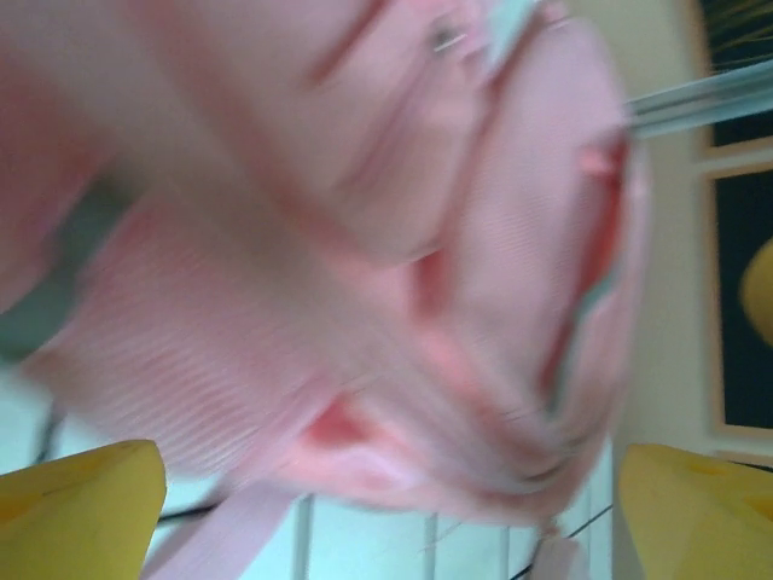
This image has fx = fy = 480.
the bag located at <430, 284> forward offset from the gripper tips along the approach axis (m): 0.085
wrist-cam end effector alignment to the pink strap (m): 0.060 to the left, 0.084 down
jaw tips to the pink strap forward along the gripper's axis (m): 0.043
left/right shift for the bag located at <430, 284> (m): 0.015 to the right
